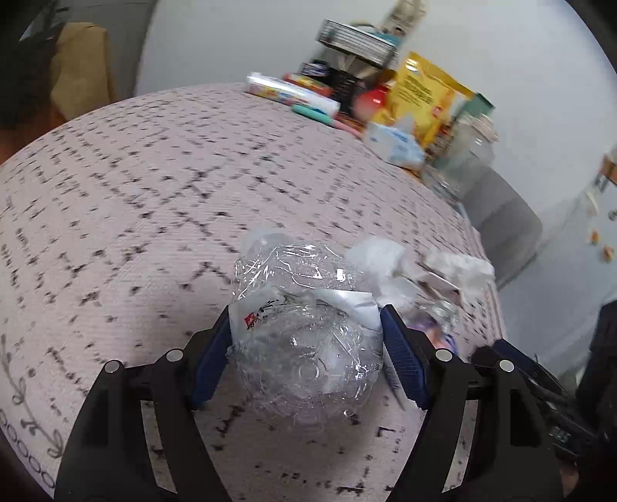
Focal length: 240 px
[request] Tell me the distance from the viewpoint to the patterned tablecloth at pixel (154, 193).
A. 12 inches
B. 6 inches
[reply] B.
[request] How far into the scene is pixel (314, 273), counting from the camera?
A. 7 inches
B. 4 inches
[reply] B.
[request] How far away does pixel (131, 313) sit from the point where this was shot?
A. 4 inches
B. 2 inches
C. 1 inch
[reply] A.
[request] Depth-wise, pixel (287, 413) or pixel (491, 310): which comes first?
A. pixel (287, 413)
B. pixel (491, 310)
[reply] A.
[request] If I drew a straight line from pixel (287, 413) to the patterned tablecloth at pixel (154, 193), how long would it be?
A. 7 inches
B. 21 inches
C. 12 inches
[reply] A.
[request] What's the range from the camera to pixel (236, 231)?
A. 12 inches
B. 7 inches
[reply] B.
